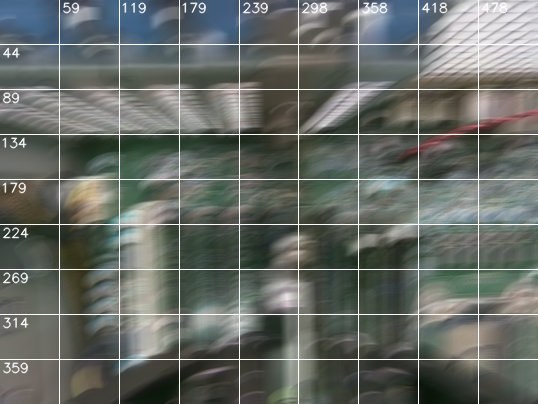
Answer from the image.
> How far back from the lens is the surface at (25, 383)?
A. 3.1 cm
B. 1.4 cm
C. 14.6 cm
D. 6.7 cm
C.
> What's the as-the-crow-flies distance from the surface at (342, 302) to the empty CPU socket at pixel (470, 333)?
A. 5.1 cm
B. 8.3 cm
B.
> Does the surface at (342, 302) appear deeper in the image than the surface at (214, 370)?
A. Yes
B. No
A.
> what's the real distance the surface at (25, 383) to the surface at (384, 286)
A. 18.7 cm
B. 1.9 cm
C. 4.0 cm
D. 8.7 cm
A.
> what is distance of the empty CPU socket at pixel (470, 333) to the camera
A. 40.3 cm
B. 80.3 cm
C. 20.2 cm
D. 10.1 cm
C.
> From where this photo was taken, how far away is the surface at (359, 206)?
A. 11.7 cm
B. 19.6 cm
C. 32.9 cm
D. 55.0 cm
B.
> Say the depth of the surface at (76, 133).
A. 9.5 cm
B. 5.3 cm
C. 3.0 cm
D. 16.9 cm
D.
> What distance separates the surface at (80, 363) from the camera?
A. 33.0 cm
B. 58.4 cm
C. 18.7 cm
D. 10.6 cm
C.
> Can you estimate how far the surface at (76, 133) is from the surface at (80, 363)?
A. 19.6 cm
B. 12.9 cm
B.
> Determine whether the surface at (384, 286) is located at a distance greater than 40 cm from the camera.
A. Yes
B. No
B.
